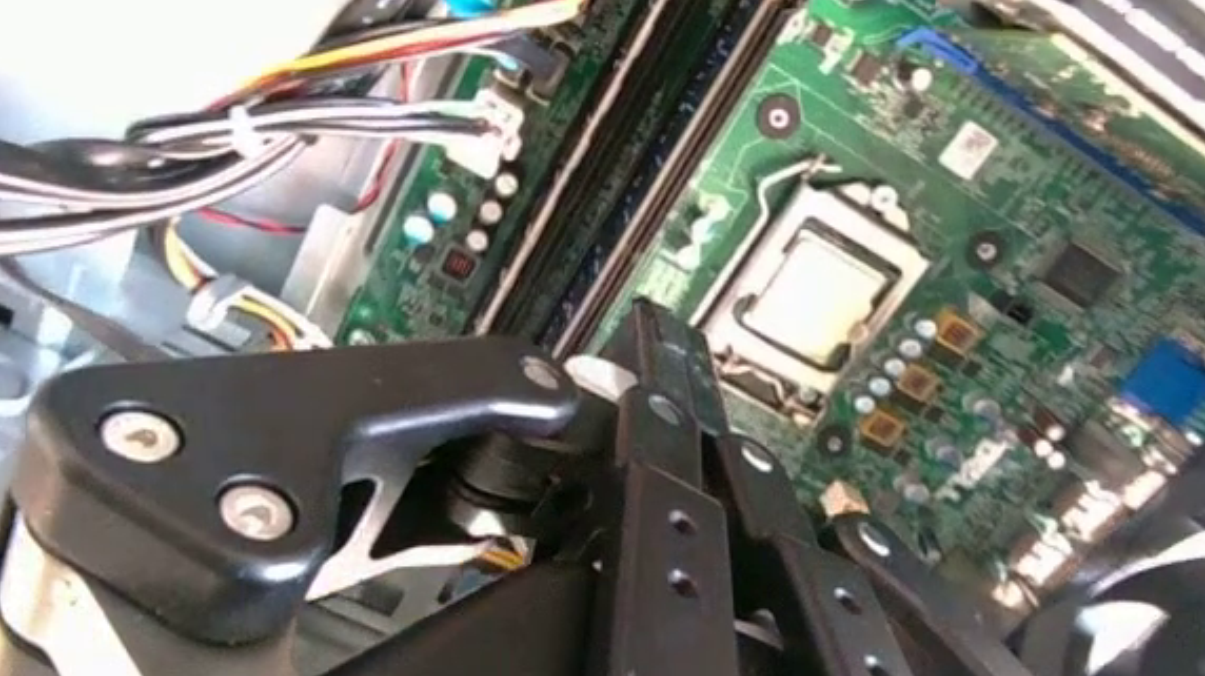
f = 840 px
In this shot, the vertical image direction of the motherboard at (938,158) with respect to the CPU socket is up.
The direction the motherboard at (938,158) must move sideways to be horizontally centred in the image is left.
